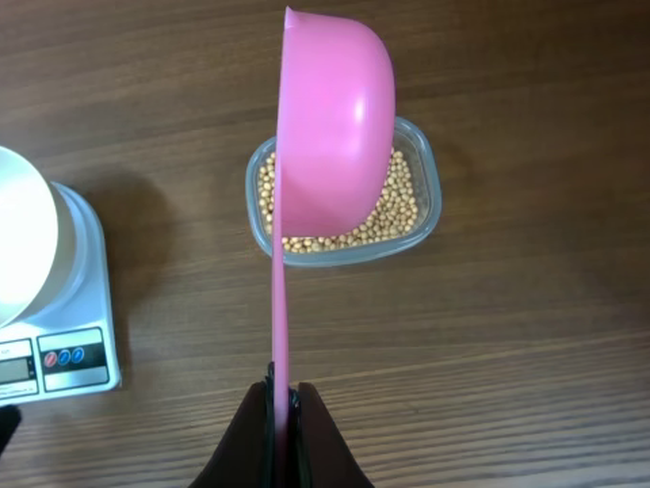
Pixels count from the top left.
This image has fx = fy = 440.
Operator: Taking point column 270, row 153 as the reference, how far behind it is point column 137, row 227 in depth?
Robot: 6.0 cm
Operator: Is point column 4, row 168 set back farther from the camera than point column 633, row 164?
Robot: no
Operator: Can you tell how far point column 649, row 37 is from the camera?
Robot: 47.2 cm
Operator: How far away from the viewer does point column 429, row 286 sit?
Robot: 43.1 cm
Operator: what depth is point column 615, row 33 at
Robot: 47.3 cm
